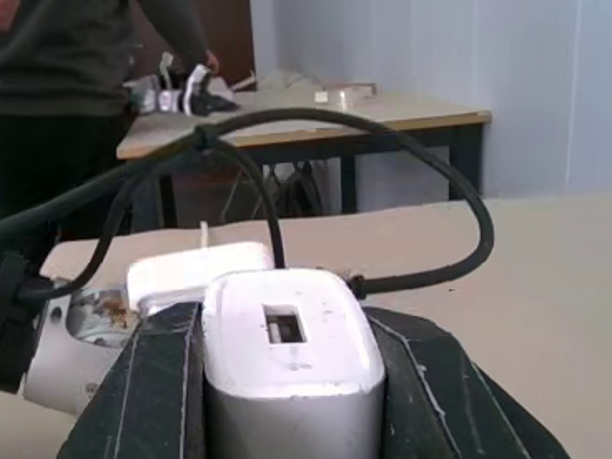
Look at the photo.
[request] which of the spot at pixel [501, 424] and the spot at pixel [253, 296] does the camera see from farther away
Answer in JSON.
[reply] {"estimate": "spot at pixel [253, 296]"}
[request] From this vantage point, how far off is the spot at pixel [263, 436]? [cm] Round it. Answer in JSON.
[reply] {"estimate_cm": 8}
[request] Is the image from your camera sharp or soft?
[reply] Somewhat soft and grainy
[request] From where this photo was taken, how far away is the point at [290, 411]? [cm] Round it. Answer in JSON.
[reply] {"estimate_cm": 8}
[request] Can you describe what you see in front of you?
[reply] I see a white, rounded device with a square opening on top between dark gripper fingers, with black cables looping above a pale tabletop. Another white piece of equipment sits to the left. In the background, a person in dark clothing stands by a second table with several items on it, next to a light-coloured wall.
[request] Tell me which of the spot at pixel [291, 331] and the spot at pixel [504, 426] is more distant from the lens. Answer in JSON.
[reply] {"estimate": "spot at pixel [291, 331]"}
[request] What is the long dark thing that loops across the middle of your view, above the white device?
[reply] A black cable
